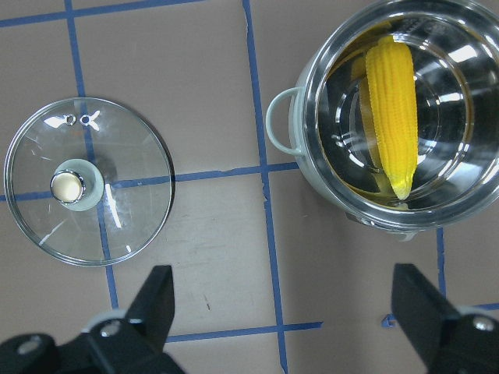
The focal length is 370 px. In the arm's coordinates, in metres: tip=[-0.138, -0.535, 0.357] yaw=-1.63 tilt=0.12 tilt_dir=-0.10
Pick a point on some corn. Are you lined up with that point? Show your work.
Corn: at (388, 60)
Where the gripper would land: (268, 190)
Offset right in the picture ≈ 0.135 m
Offset up in the picture ≈ 0.155 m
Picture right, in the arm's axes = (cos(yaw), sin(yaw)) = (cos(-1.63), sin(-1.63)) = (-0.059, -0.998)
Picture up, in the arm's axes = (-sin(yaw), cos(yaw)) = (0.998, -0.059)
Move = offset right × picture right + offset up × picture up = 0.135 × (-0.059, -0.998) + 0.155 × (0.998, -0.059) = (0.147, -0.144) m
Goal = tip + move = (-0.138, -0.535) + (0.147, -0.144) = (0.009, -0.679) m
Length of the move = √(0.147² + (-0.144)²) = 0.206 m
Lined up (within 0.02 m)? 0.206 ≥ 0.02, so no
